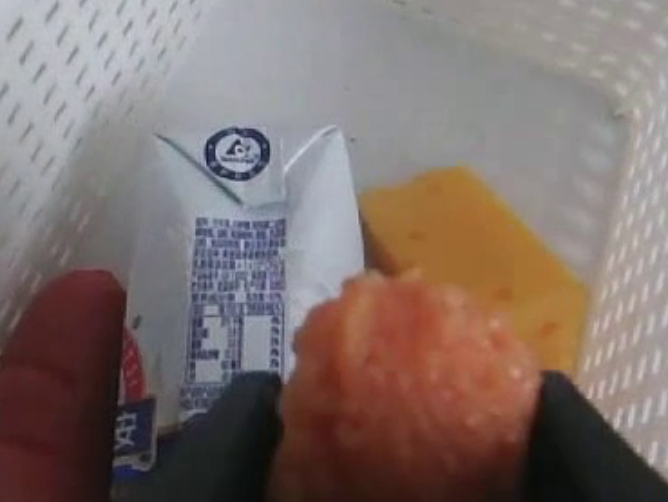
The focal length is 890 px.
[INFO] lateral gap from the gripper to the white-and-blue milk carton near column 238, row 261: Left 3.2 cm.
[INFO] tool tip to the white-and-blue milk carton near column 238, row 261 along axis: 6.1 cm.
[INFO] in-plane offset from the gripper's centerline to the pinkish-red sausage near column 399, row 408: Left 0.1 cm / up 1.8 cm.
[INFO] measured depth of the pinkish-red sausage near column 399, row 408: 9.5 cm.
